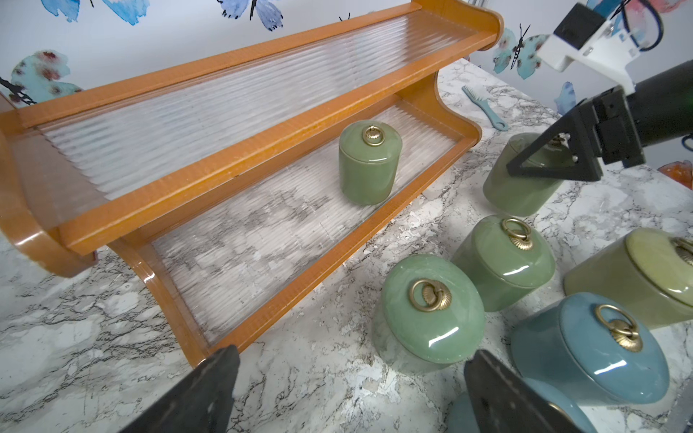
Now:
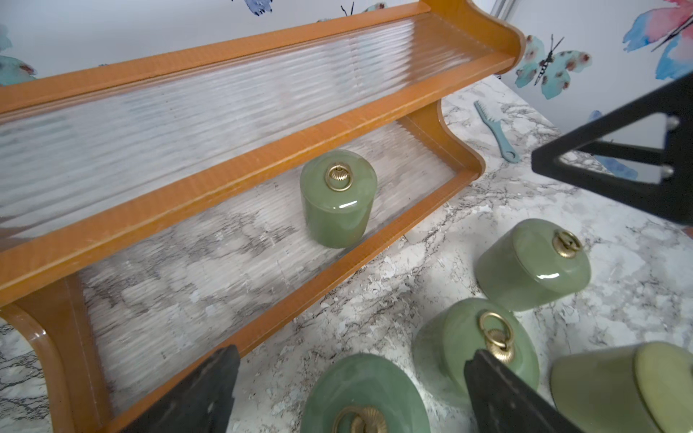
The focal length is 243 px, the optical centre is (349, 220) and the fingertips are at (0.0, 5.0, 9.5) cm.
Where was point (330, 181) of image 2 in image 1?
[366, 139]
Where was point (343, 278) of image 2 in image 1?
[379, 228]
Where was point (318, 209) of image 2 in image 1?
[358, 164]
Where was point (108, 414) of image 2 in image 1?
[207, 344]
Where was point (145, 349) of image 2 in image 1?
[225, 298]
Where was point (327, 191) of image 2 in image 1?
[364, 147]
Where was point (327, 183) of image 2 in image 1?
[365, 140]
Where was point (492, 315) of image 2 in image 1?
[511, 220]
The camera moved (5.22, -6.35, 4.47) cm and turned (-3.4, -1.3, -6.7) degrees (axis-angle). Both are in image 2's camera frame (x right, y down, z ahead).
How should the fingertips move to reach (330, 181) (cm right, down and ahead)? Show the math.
Match in image 1: (366, 139)
Lens distortion: small, but non-square pixels can throw off triangulation
Depth: about 21.8 cm
Right of the camera: about -1.7 cm
Down from the camera: about -3.2 cm
Offset = (right, down, depth) - fingertips = (-1.7, -3.2, 21.8) - (0.0, 5.0, 9.5) = (-1.7, -8.2, 12.3) cm
Is that point where the fingertips would close? no
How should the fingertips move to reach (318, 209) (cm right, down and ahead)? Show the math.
Match in image 1: (358, 164)
Lens distortion: small
Without the rotation = (358, 164) rotated by (3.4, 1.3, 6.7) degrees = (371, 150)
Disparity in y = 150 - 209 = -59 px
Pixels from centre = 150 - 220 = -70 px
Depth = (focal length * move down - pixels from centre * move ahead) / disparity = (243 * (-6.35) - (-70) * 4.47) / (-59) = (-1543.05 - (-312.9)) / (-59) = -1230.15 / (-59) = 20.9 cm
Right of the camera: about -2.6 cm
Down from the camera: about -0.8 cm
Offset = (right, down, depth) - fingertips = (-2.6, -0.8, 20.9) - (0.0, 5.0, 9.5) = (-2.6, -5.8, 11.4) cm
Is that point where the fingertips would close? no
